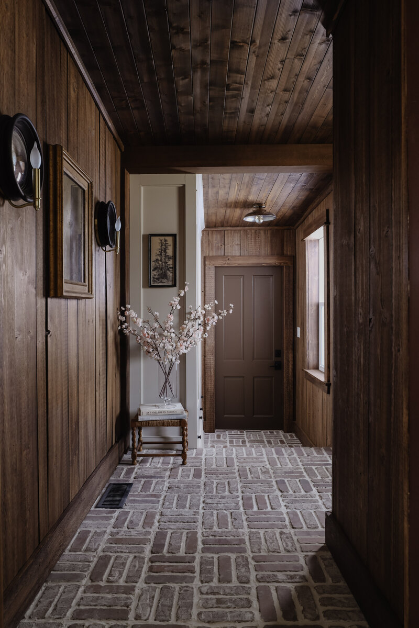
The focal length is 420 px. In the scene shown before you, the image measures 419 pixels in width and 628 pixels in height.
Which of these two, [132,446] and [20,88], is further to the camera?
[132,446]

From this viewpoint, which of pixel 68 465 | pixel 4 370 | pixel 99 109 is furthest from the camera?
pixel 99 109

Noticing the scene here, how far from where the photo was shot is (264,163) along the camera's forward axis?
3322 millimetres

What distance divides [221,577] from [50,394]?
3.60 ft

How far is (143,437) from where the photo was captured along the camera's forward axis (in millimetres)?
3543

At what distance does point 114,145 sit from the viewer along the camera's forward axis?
10.4 feet

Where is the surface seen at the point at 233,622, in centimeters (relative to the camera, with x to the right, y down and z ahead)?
(9, 114, 155)

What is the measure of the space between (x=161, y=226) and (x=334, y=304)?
2.01 m

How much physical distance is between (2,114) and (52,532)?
5.68 feet

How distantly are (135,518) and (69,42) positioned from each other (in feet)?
8.28

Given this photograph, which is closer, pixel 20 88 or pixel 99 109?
pixel 20 88

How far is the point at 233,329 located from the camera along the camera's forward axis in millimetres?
5871

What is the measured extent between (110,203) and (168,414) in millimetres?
1621

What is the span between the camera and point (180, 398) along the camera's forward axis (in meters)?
3.59

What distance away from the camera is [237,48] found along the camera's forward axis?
220cm

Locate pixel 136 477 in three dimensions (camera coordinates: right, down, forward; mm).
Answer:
(-514, 1148, 2951)

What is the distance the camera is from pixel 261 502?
8.30 ft

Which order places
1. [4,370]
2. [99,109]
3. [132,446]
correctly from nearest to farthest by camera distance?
1. [4,370]
2. [99,109]
3. [132,446]

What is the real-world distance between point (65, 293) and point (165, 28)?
4.54 feet

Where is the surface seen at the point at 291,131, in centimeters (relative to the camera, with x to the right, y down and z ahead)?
(62, -138, 317)

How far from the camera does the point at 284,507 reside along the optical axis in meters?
2.46

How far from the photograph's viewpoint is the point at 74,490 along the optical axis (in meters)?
2.21

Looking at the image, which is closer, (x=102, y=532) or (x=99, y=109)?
(x=102, y=532)
